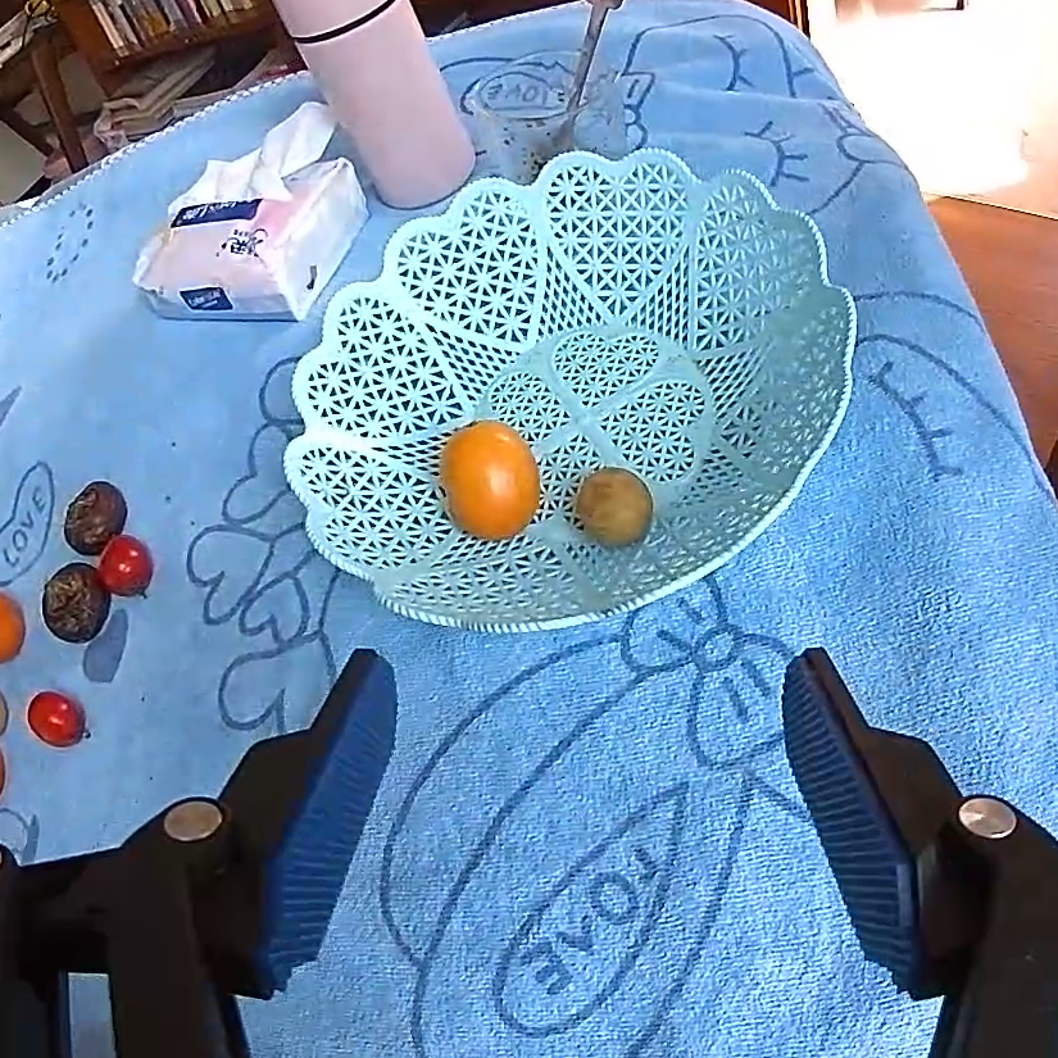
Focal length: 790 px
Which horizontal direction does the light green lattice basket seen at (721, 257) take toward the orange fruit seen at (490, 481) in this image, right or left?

left

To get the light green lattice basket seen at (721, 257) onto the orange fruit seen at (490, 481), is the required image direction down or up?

down

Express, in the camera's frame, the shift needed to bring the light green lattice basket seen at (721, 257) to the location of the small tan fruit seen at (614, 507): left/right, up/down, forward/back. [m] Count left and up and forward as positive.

0.047, -0.101, -0.042

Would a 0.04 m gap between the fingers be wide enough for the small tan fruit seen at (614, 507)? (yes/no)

yes

